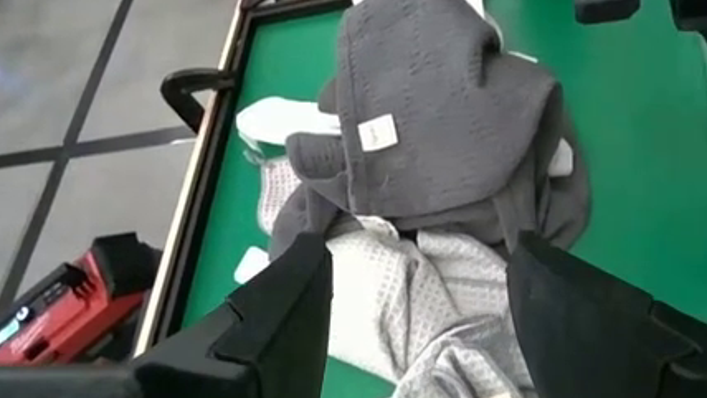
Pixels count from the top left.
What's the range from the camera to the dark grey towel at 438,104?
0.392 m
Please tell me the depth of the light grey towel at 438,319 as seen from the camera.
0.399 m
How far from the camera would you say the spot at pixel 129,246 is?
1.225 m
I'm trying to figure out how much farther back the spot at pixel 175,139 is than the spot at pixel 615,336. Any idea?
1.845 m
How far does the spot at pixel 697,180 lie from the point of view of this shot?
0.416 m
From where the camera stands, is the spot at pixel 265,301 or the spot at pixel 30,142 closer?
the spot at pixel 265,301
